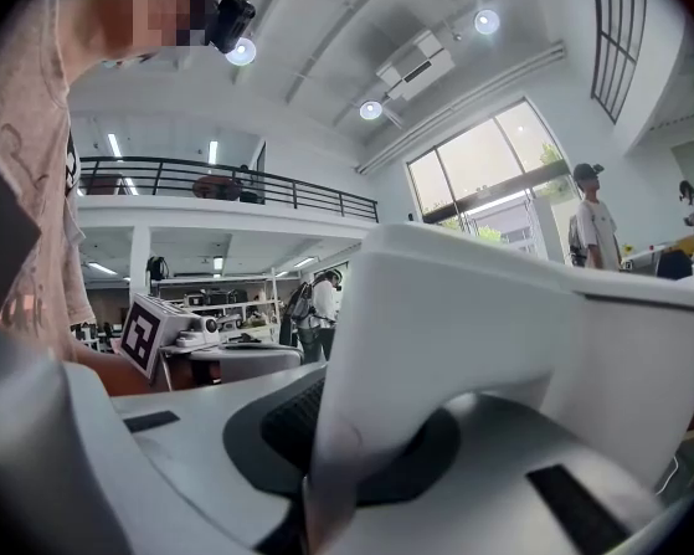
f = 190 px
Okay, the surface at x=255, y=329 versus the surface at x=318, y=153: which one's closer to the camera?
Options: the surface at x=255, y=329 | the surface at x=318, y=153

the surface at x=255, y=329

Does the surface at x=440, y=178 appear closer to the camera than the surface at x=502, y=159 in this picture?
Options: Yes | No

No

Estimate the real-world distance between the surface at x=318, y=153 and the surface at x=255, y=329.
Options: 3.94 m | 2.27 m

3.94 m

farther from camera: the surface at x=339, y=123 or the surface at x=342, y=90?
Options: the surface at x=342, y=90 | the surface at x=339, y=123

the surface at x=339, y=123

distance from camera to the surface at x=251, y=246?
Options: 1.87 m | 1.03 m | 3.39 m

3.39 m

